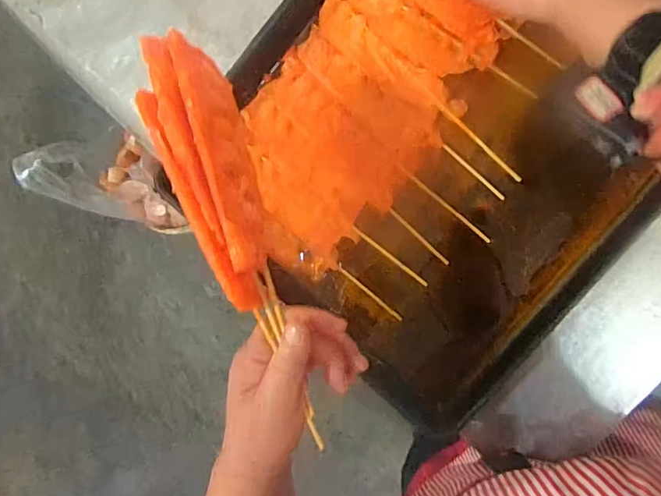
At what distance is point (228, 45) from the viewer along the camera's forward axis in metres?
0.527

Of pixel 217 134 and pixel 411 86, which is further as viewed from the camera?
pixel 411 86

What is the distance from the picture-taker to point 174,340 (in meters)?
1.428

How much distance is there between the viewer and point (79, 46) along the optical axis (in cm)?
58.2

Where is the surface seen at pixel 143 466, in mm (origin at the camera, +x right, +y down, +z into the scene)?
(-518, 612, 1436)

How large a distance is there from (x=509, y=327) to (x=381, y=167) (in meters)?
0.210

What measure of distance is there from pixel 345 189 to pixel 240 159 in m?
0.167

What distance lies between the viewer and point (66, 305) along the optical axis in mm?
1485

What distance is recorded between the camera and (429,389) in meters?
0.497

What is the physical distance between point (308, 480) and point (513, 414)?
1.008 m

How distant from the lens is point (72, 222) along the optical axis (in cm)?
146.5

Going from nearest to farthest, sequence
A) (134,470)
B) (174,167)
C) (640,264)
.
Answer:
1. (174,167)
2. (640,264)
3. (134,470)

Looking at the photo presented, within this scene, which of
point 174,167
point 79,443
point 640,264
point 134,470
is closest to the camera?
point 174,167

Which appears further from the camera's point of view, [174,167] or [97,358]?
[97,358]

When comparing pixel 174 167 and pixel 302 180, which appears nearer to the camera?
pixel 174 167

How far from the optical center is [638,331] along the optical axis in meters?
0.454

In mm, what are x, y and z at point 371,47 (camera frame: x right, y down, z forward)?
(43, -205, 479)

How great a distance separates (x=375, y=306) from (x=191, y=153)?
0.897 feet

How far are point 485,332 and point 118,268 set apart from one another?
1172mm

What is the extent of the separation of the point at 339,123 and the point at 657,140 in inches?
11.57

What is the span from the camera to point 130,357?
144.1 centimetres

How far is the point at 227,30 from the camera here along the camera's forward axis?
52.9 cm

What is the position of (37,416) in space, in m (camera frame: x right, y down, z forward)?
(-0.891, 0.512, 1.591)
